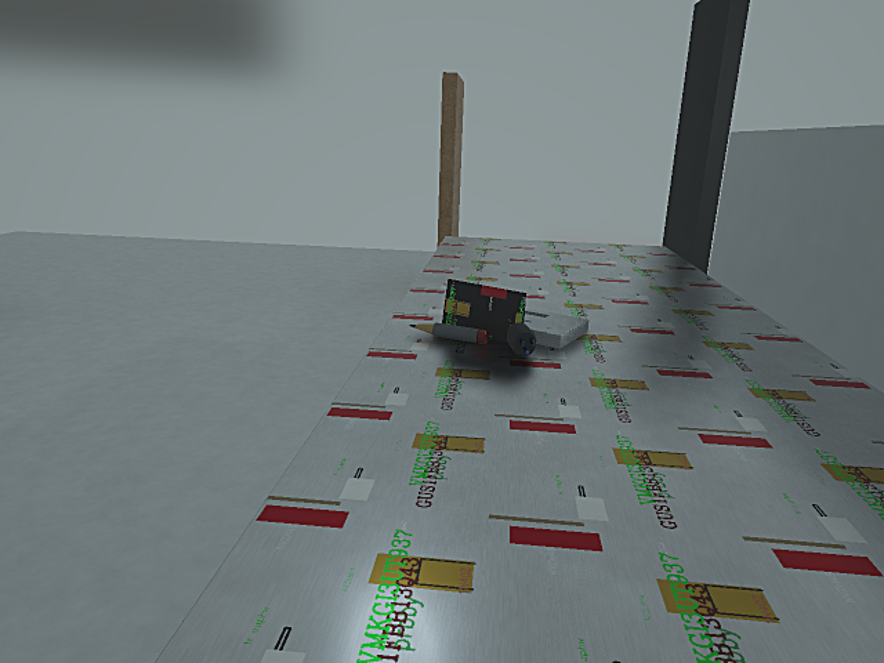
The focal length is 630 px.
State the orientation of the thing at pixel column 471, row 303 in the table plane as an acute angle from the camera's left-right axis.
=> 36 degrees
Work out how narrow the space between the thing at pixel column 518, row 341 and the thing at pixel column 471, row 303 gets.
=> 0.006m
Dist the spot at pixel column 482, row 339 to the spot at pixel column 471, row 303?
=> 0.069m
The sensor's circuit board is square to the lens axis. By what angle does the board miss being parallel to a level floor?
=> 73 degrees
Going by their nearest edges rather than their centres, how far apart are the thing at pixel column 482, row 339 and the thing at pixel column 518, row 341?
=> 0.027m
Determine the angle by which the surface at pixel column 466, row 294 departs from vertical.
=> 10 degrees
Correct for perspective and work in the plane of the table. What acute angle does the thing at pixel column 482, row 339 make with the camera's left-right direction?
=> 24 degrees
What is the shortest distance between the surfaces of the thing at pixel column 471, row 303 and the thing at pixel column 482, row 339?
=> 0.016m
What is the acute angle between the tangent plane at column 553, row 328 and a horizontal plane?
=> 2 degrees
